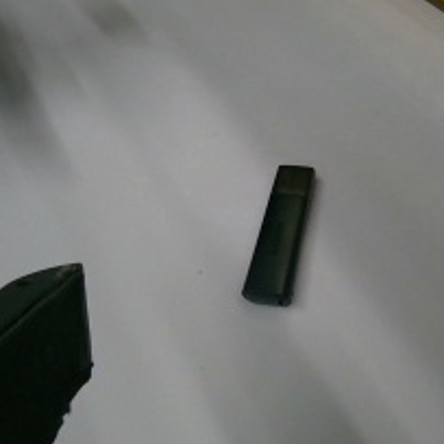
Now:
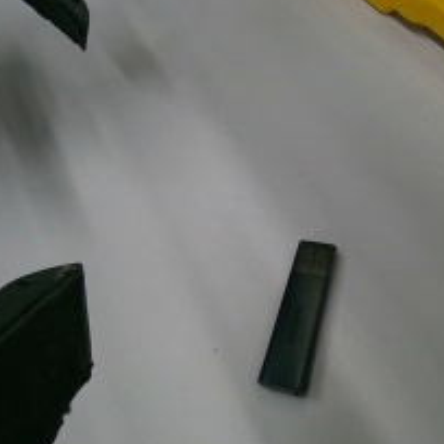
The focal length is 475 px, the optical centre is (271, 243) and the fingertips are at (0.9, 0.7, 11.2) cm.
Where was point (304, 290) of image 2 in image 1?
[284, 208]
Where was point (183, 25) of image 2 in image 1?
out of view
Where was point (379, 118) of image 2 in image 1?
[353, 56]
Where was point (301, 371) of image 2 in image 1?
[283, 279]
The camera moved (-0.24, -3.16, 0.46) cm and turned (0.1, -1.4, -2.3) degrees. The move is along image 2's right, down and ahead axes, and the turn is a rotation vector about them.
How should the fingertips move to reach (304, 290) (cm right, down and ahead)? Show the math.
Same point in image 1: (284, 208)
Lens distortion: small
Without the rotation = (284, 208) rotated by (-0.1, 1.4, 2.3) degrees = (297, 210)
Shift in y = 210 - 290 = -80 px
Pixels from centre = 210 - 243 = -33 px
Depth = (focal length × move down - pixels from centre × move ahead) / shift = (475 × (-3.16) - (-33) × 0.46) / (-80) = (-1501 - (-15.18)) / (-80) = -1485.82 / (-80) = 18.6 cm
Right of the camera = (x - centre x) × depth / focal length = (304 - 271) × 18.6 / 475 = 1.3 cm
Down from the camera = (y - centre y) × depth / focal length = (290 - 243) × 18.6 / 475 = 1.8 cm
From the fingertips = (right, down, depth) - fingertips = (1.3, 1.8, 18.6) - (0.9, 0.7, 11.2) = (0.4, 1.1, 7.4) cm
Between the fingers? no
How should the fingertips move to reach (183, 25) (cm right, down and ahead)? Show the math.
Same point in image 1: out of view, so can't triangulate
Depth ≈ 30.6 cm
Right of the camera ≈ -5.7 cm
Down from the camera ≈ -14.2 cm
From the fingertips = (right, down, depth) - fingertips = (-5.7, -14.2, 30.6) - (0.9, 0.7, 11.2) = (-6.6, -14.9, 19.4) cm
Between the fingers? no
